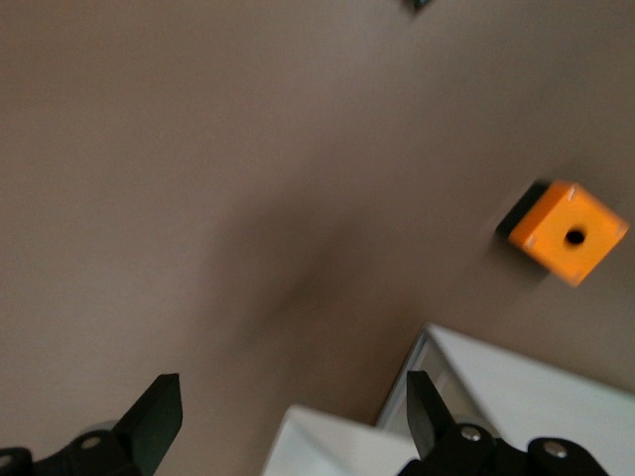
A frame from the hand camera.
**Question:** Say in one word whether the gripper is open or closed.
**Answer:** Open

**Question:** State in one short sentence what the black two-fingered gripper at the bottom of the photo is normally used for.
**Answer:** It is used to grasp and move objects.

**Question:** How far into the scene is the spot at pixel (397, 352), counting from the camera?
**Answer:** 483 mm.

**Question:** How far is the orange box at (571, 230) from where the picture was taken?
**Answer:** 384 mm.

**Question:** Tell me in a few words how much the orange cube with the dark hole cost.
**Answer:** Can't tell from the photo.

